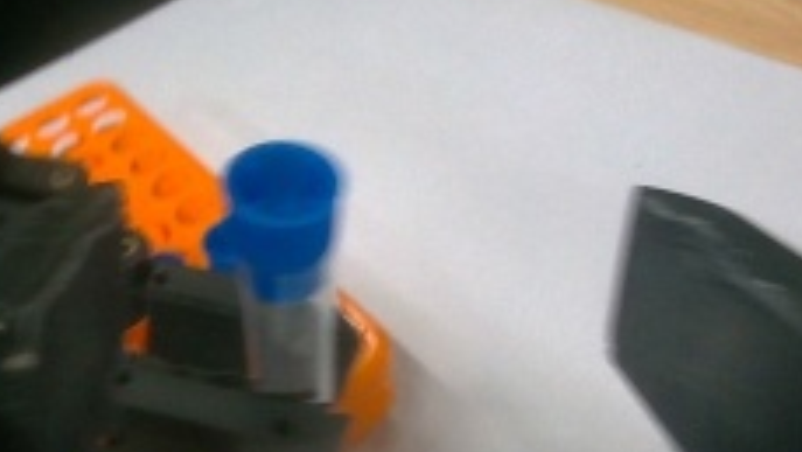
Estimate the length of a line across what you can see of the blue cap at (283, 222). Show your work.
True size ≈ 2.9 cm
Opposite edges: (230, 210), (332, 234)
Apparent size = √((332 - 230)² + (234 - 210)²) = 105 px
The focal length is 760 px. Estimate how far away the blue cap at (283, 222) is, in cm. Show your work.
Depth = focal length · true size / apparent size = 760 · 2.9 / 105 = 21.0 cm
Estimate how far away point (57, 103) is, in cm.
40.1
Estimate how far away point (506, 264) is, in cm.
32.8
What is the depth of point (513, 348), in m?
0.298
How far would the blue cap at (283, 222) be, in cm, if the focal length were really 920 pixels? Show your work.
Depth = focal length · true size / apparent size = 920 · 2.9 / 105 = 25.4 cm
